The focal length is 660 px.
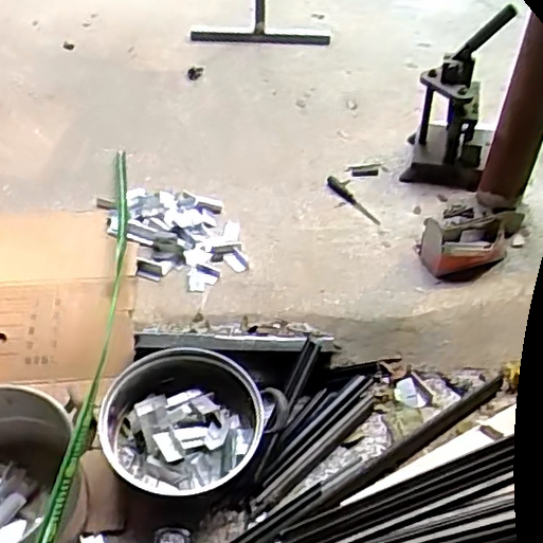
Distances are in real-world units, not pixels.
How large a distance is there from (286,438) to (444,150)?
980 millimetres

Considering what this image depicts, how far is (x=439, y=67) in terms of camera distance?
5.643 feet

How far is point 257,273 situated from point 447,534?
25.54 inches

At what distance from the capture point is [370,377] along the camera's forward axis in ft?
4.261

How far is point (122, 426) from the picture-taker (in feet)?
3.938

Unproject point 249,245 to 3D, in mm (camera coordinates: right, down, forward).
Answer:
(-52, -62, 1545)

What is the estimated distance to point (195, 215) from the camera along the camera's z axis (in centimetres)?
159.0

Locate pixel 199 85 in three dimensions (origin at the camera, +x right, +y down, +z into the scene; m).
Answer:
(-0.243, -0.628, 2.230)

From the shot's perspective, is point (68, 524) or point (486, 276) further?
point (486, 276)

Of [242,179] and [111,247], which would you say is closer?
[111,247]

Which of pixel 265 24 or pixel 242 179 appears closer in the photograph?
pixel 242 179

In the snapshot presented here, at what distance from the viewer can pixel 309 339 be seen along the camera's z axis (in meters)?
1.266

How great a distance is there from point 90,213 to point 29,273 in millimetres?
247

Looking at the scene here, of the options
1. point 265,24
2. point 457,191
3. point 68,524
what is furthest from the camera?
point 265,24

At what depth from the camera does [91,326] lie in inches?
52.07

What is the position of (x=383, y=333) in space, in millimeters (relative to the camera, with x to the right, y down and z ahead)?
(228, 127, 1352)

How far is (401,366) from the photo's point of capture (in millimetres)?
1334

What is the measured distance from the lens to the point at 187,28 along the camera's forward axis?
247.4 centimetres

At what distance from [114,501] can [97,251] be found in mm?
569

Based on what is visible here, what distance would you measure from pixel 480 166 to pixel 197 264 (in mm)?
816

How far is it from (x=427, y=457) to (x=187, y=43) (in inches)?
73.63

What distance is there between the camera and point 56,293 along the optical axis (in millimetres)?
1365

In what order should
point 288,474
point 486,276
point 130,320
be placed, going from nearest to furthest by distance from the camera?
point 288,474
point 130,320
point 486,276
